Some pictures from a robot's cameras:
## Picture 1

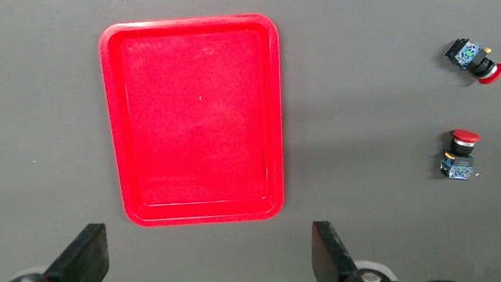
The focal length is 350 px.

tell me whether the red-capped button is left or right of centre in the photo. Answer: Right.
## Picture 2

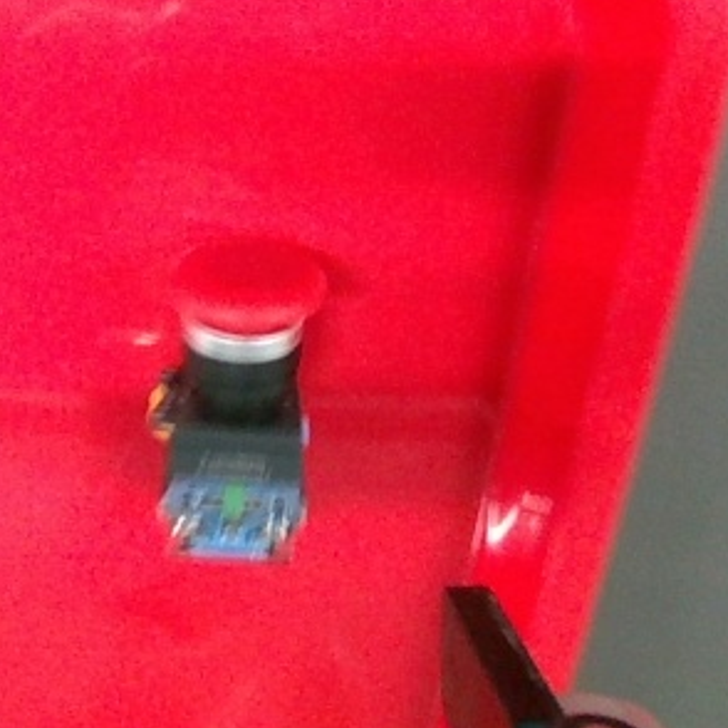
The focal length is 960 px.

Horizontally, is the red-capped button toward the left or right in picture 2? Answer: Left.
